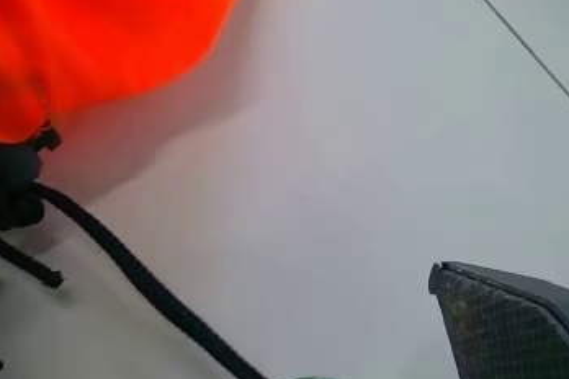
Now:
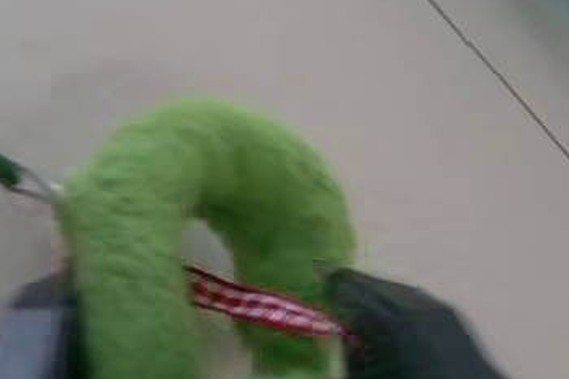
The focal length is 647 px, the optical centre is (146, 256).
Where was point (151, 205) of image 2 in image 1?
moved
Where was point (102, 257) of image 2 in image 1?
moved
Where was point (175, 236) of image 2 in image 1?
moved
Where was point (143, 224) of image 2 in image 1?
moved
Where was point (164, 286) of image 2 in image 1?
moved
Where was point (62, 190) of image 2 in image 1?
moved
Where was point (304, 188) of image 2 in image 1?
moved
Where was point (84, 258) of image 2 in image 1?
moved
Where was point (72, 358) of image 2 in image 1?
on the gripper
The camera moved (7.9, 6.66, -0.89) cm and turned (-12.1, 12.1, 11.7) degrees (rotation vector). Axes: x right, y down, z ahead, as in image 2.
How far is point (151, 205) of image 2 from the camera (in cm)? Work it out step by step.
Match in image 1: it moved, so can't triangulate
Depth ≈ 8.8 cm
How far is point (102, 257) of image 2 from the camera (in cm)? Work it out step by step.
Match in image 1: it moved, so can't triangulate
Depth ≈ 8.2 cm
